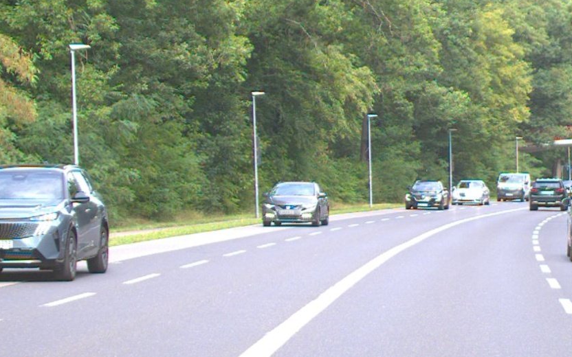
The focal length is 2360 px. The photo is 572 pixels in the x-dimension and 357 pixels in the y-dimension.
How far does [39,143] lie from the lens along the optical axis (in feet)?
235

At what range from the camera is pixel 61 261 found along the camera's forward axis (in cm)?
3405

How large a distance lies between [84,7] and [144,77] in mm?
9300

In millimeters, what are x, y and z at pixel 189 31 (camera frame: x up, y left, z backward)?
(4938, 3274, -80137)

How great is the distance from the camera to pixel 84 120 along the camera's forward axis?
69845mm

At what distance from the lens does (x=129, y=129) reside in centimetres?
7553

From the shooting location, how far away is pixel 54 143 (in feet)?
234

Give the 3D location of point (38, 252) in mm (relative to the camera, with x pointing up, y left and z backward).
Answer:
(-1071, 3573, -34223)

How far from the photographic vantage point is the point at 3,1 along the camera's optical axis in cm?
7501

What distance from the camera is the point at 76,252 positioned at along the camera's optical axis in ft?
112

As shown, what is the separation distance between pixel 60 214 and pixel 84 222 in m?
0.37

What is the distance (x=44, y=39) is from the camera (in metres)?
72.3

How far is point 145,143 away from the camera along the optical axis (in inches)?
2988

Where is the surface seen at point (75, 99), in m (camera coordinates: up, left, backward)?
(2.43, 6.50, -73.24)
